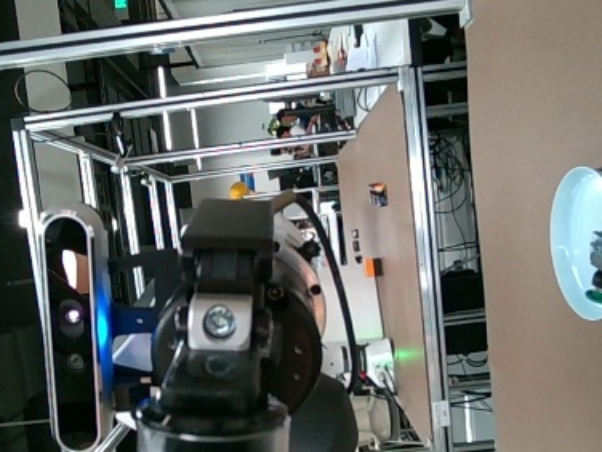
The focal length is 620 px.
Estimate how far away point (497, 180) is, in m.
1.086
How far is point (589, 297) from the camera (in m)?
0.747
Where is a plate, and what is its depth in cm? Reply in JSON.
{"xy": [591, 202], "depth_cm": 74.0}
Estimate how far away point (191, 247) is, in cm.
20.7
